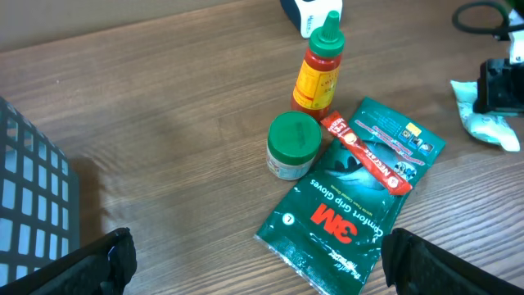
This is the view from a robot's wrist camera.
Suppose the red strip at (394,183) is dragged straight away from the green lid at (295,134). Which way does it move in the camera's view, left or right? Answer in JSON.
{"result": "right"}

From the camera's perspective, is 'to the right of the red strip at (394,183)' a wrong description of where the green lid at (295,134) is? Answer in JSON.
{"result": "yes"}

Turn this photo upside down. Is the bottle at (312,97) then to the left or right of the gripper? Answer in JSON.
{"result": "left"}

